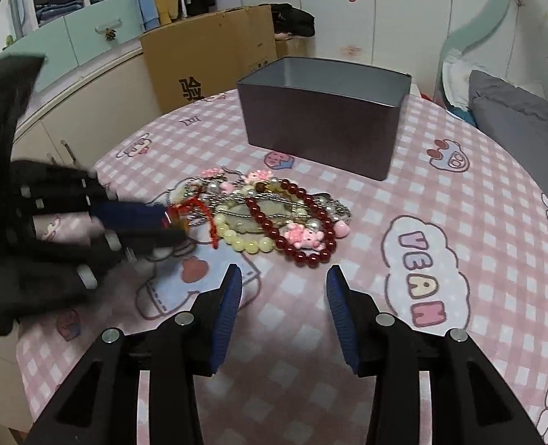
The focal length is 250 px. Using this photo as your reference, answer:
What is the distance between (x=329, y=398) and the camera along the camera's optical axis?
103 mm

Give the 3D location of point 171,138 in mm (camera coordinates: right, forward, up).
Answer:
(-123, 278, 99)

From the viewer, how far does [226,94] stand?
34.5 cm

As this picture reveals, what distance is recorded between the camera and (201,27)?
60.7cm

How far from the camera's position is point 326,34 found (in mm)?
1066

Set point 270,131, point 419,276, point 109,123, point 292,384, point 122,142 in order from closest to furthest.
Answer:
point 292,384 < point 419,276 < point 270,131 < point 122,142 < point 109,123

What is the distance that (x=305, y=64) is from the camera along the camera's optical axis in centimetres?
23.7

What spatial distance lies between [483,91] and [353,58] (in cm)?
71.5

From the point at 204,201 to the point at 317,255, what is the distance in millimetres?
100

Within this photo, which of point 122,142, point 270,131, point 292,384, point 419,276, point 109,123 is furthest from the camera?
point 109,123

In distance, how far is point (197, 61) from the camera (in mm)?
721

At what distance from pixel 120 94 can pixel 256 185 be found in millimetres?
942

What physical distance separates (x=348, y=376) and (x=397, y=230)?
0.335 feet

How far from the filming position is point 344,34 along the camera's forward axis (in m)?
1.027

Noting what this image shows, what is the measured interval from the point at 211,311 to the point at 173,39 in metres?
0.938

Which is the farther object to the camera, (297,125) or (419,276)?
(297,125)

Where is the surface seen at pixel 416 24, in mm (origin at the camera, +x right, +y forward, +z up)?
(698, 822, 971)

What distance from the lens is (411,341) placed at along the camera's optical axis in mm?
64

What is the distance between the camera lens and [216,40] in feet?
2.100

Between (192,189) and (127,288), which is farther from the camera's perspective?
(192,189)

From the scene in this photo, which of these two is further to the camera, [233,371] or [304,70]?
[304,70]

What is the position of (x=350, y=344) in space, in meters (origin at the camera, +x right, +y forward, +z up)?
(0.025, 0.076, -0.041)

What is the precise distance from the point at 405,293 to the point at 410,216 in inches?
2.43
